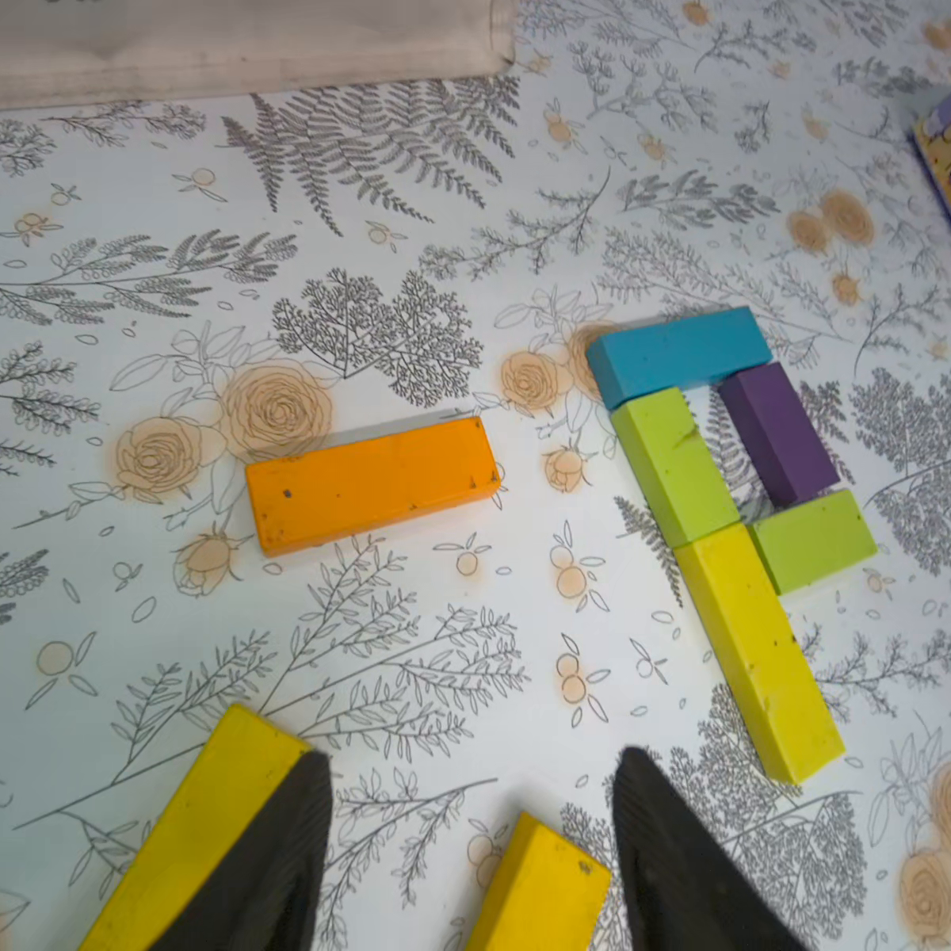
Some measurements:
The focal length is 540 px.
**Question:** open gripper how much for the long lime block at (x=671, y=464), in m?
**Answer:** About 0.033m.

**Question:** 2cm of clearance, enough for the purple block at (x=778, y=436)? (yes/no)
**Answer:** No.

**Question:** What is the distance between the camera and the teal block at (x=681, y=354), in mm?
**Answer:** Maybe 243mm.

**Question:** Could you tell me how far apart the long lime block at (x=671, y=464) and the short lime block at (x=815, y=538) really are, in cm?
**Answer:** Approximately 7.2cm.

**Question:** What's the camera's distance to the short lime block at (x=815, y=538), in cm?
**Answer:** Estimated at 23.1cm.

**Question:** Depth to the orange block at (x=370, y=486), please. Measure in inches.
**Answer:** About 7.4in from the camera.

